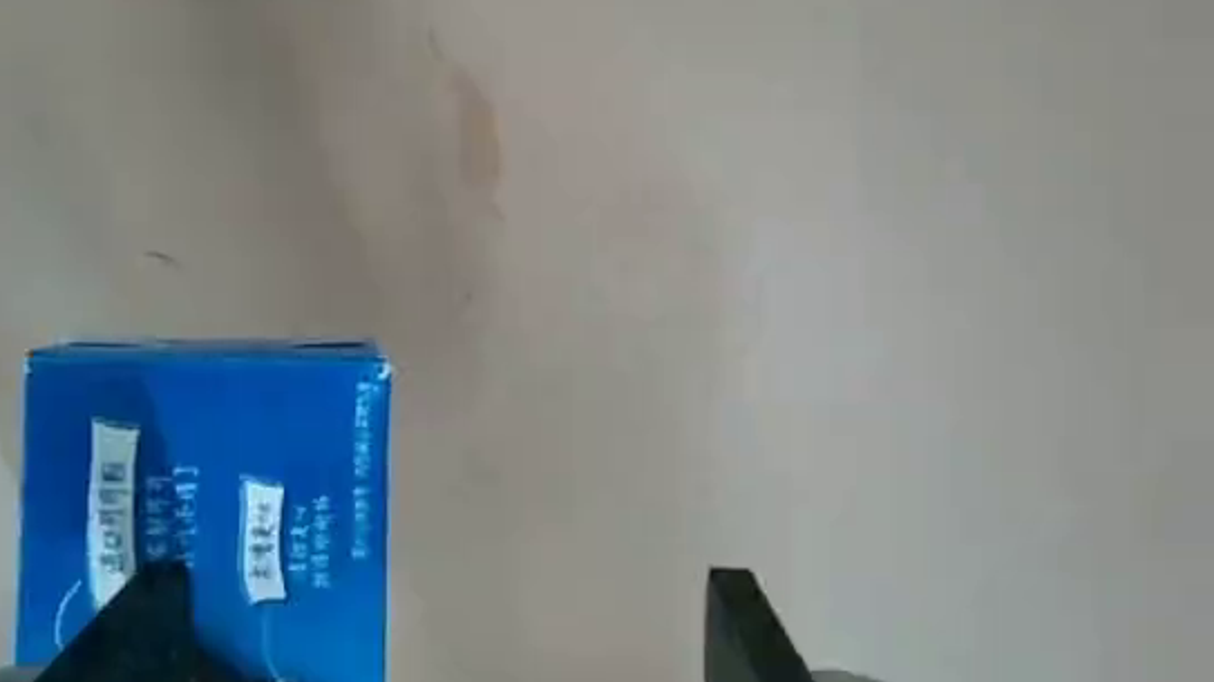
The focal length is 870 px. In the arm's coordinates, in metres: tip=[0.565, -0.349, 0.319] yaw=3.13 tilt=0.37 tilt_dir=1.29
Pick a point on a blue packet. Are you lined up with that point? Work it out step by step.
Blue packet: at (233, 459)
Going straight down, the gripper lands at: (560, 105)
Offset right in the picture ≈ -0.047 m
Offset up in the picture ≈ 0.010 m (as if seen from straight overhead; perspective puts the point's pixel below the landing spot)
Picture right, in the arm's axes = (cos(yaw), sin(yaw)) = (cos(3.13), sin(3.13)) = (-1.000, 0.012)
Picture up, in the arm's axes = (-sin(yaw), cos(yaw)) = (-0.012, -1.000)
Move = offset right × picture right + offset up × picture up = -0.047 × (-1.000, 0.012) + 0.010 × (-0.012, -1.000) = (0.047, -0.011) m
New position = tip + move = (0.565, -0.349) + (0.047, -0.011) = (0.612, -0.360) m
Distance to move = √(0.047² + (-0.011)²) = 0.048 m
Lined up (within 0.02 m)? 0.048 ≥ 0.02, so no
